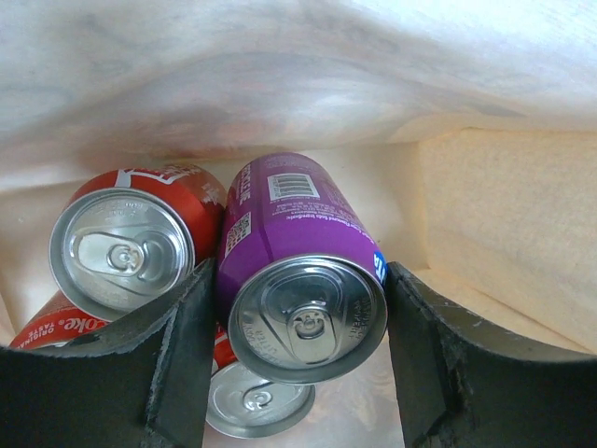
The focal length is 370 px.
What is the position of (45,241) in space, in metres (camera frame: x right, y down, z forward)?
(-0.162, 0.010, 0.226)

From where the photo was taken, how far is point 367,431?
0.611 ft

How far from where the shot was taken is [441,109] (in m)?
0.172

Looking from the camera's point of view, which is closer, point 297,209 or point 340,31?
point 340,31

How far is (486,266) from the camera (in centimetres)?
20.6

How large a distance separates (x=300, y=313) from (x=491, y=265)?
0.437ft

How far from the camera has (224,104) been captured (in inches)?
5.43

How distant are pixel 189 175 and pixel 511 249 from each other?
0.159 metres

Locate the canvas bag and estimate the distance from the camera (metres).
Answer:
(485, 206), 0.193 metres

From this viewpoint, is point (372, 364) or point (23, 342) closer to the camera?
point (23, 342)

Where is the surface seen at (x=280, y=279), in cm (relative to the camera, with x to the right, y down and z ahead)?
(-0.7, 1.7, 11.3)

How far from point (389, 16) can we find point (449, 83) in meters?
0.046

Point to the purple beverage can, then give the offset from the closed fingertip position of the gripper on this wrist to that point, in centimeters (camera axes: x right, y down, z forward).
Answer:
(298, 271), offset (-0.2, -0.5, -3.6)

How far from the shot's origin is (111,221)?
134 mm

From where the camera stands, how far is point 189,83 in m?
0.113

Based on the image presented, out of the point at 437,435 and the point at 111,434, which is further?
the point at 437,435

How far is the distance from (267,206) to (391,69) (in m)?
0.062

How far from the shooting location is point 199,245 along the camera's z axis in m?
0.146

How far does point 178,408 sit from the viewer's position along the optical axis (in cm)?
9.1
